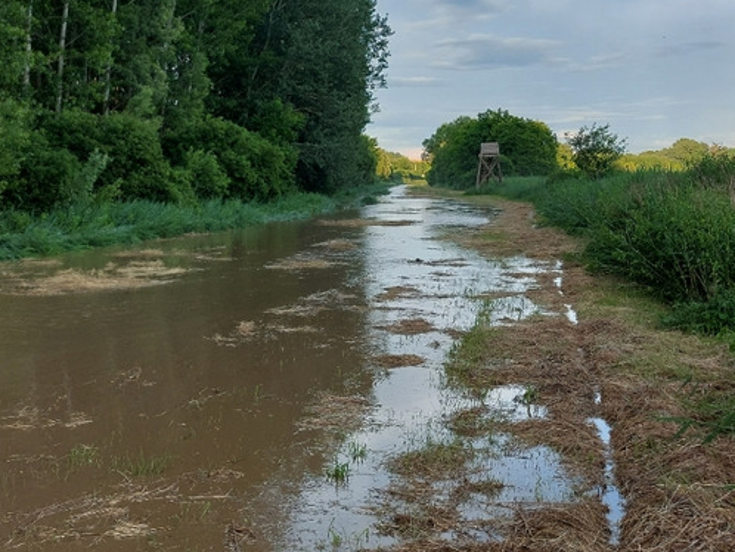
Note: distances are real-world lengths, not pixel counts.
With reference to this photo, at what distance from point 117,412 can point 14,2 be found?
1519 cm

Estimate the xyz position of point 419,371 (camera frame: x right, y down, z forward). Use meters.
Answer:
(0.45, 0.83, 7.25)

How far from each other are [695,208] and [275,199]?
21107mm

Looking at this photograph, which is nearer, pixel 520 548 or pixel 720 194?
pixel 520 548

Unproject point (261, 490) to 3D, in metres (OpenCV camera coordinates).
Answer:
(-0.59, 1.18, 4.47)

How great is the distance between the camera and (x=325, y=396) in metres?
6.39

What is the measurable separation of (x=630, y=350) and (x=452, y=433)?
9.51 feet

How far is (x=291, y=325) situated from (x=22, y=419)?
404 centimetres

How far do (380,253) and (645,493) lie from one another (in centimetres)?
1344

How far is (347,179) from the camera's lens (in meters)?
38.6

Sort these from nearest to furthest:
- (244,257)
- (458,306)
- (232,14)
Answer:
1. (458,306)
2. (244,257)
3. (232,14)

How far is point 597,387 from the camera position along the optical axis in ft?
22.3

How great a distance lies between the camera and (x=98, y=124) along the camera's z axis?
20.1 metres

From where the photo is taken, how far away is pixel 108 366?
7082mm

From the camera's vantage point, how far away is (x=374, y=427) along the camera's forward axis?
565 centimetres

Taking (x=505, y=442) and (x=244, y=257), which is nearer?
(x=505, y=442)

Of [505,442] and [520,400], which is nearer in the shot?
[505,442]

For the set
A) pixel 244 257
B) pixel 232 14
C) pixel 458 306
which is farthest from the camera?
pixel 232 14

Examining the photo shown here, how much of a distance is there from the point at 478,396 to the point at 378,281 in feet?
22.0

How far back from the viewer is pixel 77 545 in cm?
370

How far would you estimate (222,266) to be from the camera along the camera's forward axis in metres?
14.8

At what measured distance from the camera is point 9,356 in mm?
7301

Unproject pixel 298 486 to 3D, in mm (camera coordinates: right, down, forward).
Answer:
(-398, 1174, 4564)
